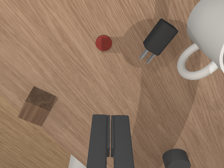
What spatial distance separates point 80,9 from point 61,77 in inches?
4.53

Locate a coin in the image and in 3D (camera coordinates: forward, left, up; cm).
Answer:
(103,42), at (25.9, 1.2, 5.9)

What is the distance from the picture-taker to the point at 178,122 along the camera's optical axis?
1.179ft

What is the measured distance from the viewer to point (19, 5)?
0.750ft

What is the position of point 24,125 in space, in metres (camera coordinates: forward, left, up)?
(1.341, 0.662, -0.318)

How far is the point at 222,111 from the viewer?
13.55 inches

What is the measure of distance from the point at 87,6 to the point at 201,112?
0.276 m

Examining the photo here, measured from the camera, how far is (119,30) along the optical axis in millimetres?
251

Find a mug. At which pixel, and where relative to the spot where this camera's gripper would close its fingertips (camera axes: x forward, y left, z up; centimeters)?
[214,36], offset (4.8, -10.4, 7.5)

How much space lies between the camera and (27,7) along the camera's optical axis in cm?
23.1

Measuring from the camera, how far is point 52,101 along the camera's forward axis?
30.1 cm

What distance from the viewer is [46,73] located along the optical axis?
28.9 cm

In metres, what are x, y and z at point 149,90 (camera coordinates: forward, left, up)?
(0.313, -0.064, -0.011)

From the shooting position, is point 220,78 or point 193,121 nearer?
point 220,78

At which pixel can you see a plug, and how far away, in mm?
(158, 38), 233 mm

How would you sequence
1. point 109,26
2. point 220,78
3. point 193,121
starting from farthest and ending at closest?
point 193,121 → point 220,78 → point 109,26

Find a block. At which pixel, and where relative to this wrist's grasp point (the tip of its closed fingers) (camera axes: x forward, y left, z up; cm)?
(37, 106), offset (13.9, 11.6, -0.8)

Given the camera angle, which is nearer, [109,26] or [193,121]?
[109,26]

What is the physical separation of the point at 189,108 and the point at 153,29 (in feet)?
0.571

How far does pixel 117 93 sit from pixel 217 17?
180 millimetres

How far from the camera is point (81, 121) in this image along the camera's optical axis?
0.355 meters

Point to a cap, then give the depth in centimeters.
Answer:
[176,158], 38.9 centimeters
